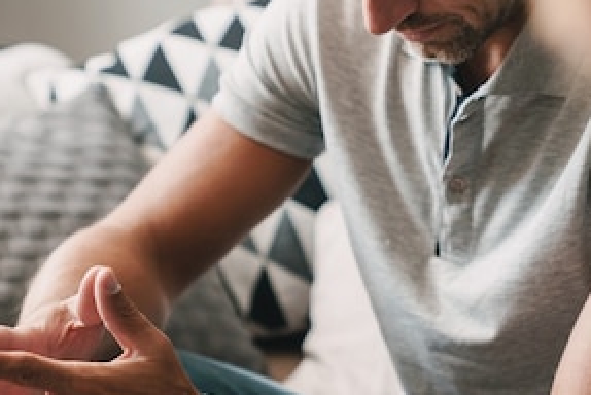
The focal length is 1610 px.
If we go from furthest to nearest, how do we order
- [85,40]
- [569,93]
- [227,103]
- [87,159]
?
[85,40]
[87,159]
[227,103]
[569,93]

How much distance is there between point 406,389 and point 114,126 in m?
0.73

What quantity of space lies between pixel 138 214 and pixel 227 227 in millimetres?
90

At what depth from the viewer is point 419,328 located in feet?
4.79

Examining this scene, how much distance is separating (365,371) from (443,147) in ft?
1.40

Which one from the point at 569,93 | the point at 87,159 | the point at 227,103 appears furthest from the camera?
the point at 87,159

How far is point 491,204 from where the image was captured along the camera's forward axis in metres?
1.42

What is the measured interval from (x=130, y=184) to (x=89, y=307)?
671 millimetres

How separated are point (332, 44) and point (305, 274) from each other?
0.54 meters

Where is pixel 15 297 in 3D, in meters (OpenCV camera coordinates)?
(-0.31, 0.11, 1.79)

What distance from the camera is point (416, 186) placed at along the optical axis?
148 centimetres

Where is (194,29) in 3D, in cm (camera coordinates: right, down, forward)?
(-14, -23, 218)

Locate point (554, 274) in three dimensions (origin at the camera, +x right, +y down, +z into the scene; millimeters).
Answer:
(219, 65, 1358)

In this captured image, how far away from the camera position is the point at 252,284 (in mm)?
2017

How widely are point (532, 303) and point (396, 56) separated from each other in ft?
0.93

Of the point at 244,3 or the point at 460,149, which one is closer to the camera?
the point at 460,149

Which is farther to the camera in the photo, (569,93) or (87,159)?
(87,159)

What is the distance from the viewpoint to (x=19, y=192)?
1922 millimetres

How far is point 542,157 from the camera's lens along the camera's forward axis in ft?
4.50

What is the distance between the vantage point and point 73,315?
53.9 inches

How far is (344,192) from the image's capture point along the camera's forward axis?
1.54 metres

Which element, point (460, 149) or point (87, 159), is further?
point (87, 159)

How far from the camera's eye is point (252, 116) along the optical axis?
5.24ft
